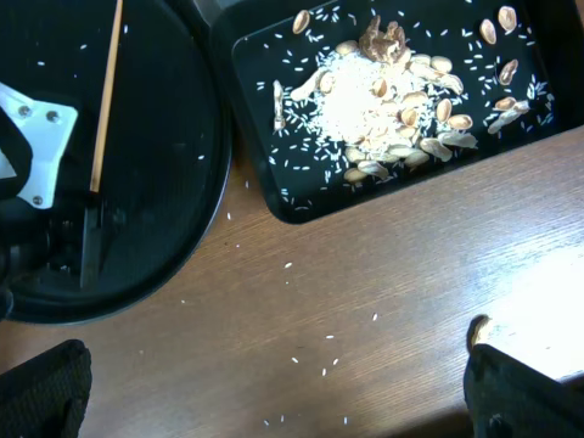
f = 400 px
Along the gripper's own axes, the black tray located at (555, 60) is offset from the fingertips by 9.0 inches to the right, 2.2 inches up and 10.9 inches forward.
